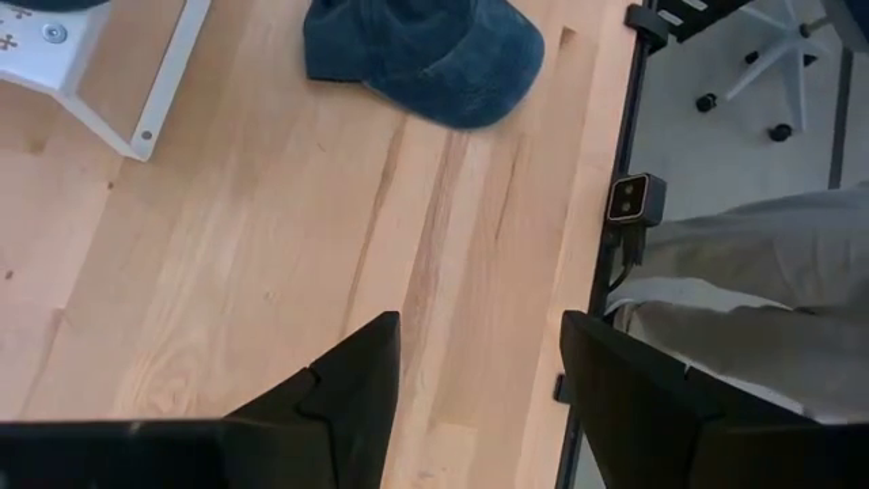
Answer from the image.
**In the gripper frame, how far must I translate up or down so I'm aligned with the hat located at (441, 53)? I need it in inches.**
up: 3 inches

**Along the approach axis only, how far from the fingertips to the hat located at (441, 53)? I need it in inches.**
about 12 inches

